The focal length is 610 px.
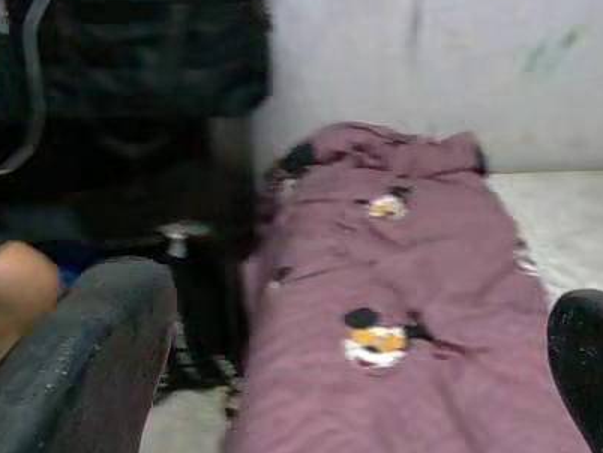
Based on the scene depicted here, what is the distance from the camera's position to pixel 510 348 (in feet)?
2.421

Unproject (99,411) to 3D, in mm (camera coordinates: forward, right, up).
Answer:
(71, -24, -22)

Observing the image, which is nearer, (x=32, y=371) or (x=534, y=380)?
(x=32, y=371)

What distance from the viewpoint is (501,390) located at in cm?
67.2

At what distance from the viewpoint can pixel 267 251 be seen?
4.018 ft

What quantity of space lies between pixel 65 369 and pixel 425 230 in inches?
40.35

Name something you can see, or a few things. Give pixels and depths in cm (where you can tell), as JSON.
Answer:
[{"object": "blanket", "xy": [396, 401], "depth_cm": 68.1}, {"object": "black bag", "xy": [203, 311]}]

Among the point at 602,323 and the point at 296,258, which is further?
the point at 296,258

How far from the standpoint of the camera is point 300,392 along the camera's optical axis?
0.711m

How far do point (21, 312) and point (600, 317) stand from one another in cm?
88.1

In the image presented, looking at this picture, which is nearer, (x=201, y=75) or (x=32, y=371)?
(x=32, y=371)

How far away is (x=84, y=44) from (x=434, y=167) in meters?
0.711

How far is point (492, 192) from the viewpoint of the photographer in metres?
1.207

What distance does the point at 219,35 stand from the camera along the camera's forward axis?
1011mm

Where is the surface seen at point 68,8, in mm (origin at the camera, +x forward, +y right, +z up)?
(988, -364, 340)

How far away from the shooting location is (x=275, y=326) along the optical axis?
860mm

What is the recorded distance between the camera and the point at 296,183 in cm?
131.9

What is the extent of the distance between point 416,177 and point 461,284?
42.8 centimetres
